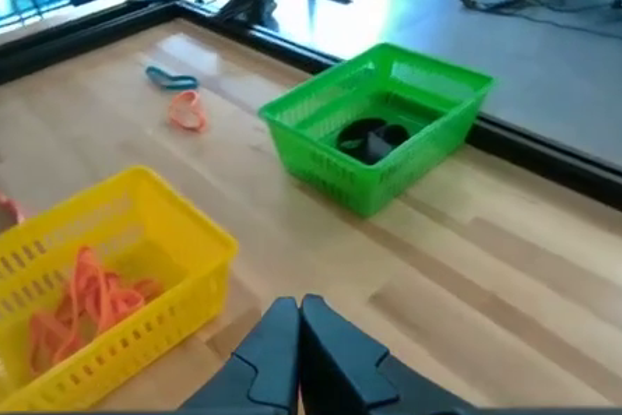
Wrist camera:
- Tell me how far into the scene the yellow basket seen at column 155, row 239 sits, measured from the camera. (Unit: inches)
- 12.8 in
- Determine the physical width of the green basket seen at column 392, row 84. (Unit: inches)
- 6.3 in
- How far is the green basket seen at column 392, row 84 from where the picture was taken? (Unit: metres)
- 0.407 m
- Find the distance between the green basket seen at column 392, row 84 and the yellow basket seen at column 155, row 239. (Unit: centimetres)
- 25.2 cm
